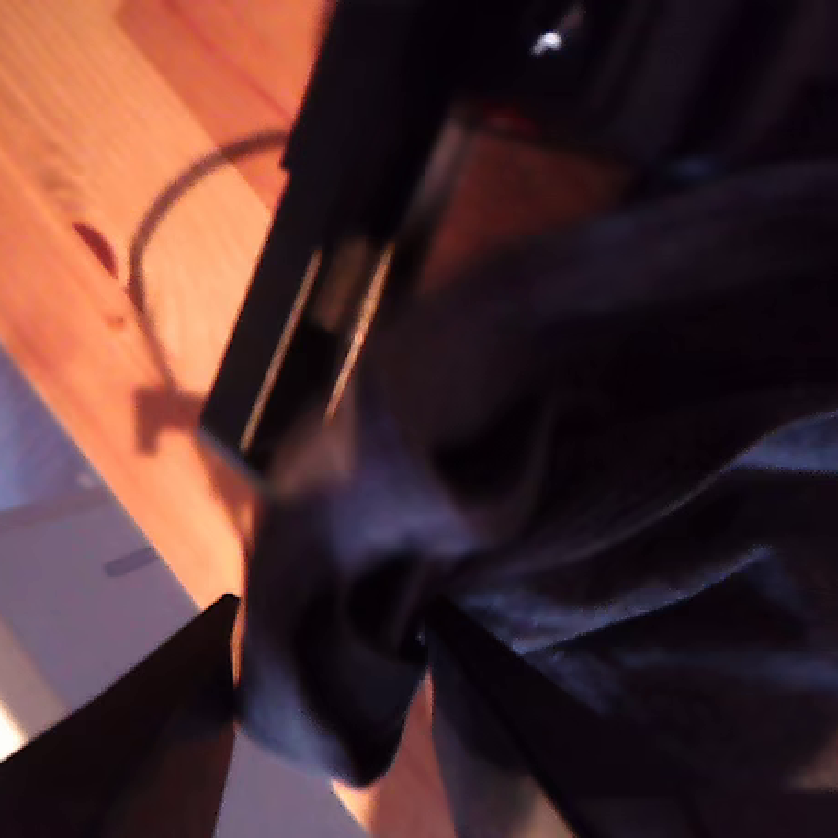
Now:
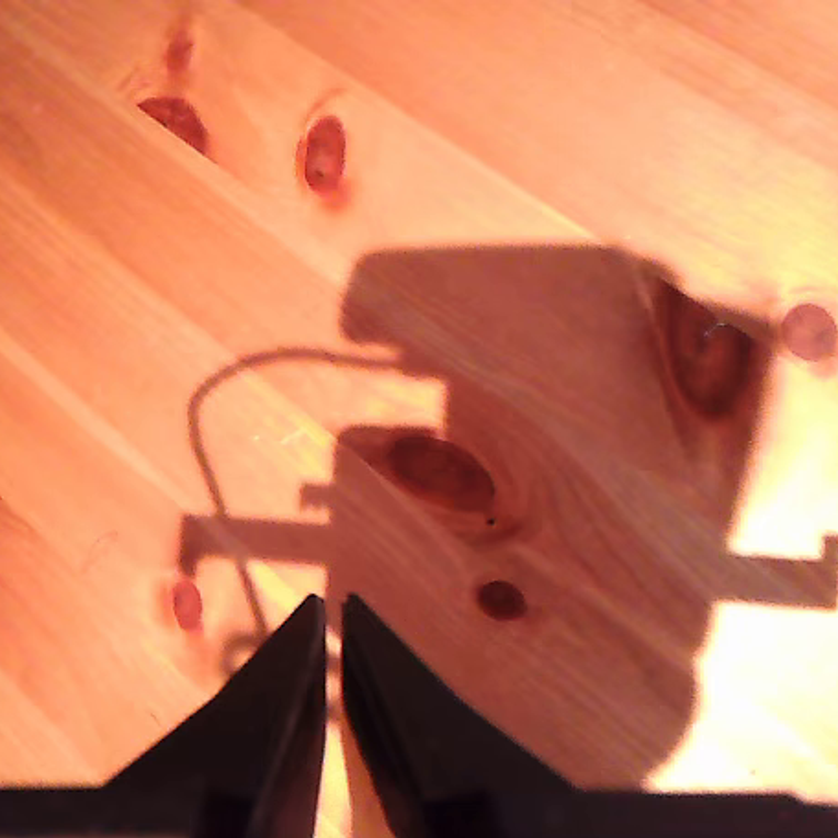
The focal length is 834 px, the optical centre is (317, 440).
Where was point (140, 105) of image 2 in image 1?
out of view
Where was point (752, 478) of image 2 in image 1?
out of view
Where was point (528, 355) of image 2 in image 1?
out of view
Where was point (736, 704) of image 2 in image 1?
out of view
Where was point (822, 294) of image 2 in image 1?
out of view
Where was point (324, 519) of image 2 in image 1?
out of view
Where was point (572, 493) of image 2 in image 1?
out of view
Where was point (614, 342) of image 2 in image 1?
out of view
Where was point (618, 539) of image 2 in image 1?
out of view
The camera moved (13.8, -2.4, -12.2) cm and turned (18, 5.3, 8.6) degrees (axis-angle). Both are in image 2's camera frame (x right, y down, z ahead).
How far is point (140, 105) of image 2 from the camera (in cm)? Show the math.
Match in image 1: out of view, so can't triangulate
Estimated depth ≈ 29.9 cm
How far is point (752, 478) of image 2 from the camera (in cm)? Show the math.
Match in image 1: out of view, so can't triangulate
Estimated depth ≈ 23.0 cm
